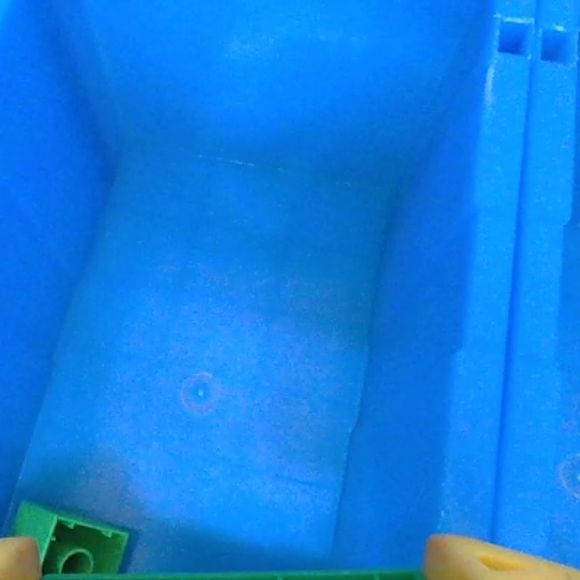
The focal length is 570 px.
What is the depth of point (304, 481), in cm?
22.2
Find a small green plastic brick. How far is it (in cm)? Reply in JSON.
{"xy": [76, 547], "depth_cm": 20.1}
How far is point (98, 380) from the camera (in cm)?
23.6
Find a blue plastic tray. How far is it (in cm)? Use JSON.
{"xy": [181, 273], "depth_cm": 24.9}
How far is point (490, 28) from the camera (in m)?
0.152
